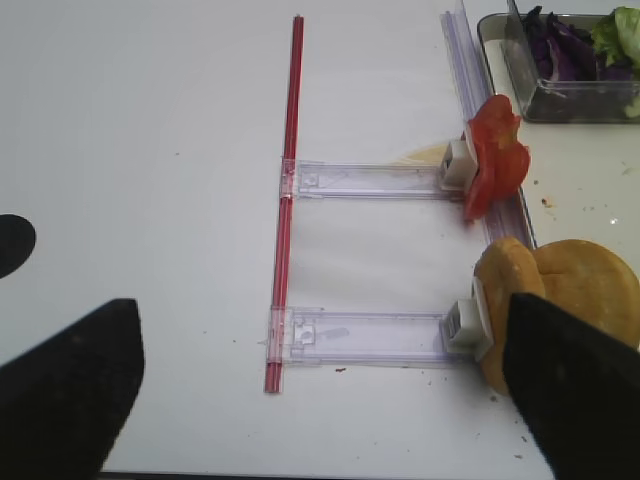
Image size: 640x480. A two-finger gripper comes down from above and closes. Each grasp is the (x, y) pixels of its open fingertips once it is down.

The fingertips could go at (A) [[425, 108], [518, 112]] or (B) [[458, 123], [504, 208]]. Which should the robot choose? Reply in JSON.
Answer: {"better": "B", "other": "slips"}

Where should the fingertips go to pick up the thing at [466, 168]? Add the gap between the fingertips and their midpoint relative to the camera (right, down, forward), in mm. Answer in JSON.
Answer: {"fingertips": [[459, 122], [511, 207]], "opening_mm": 90, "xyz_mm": [130, -44, 392]}

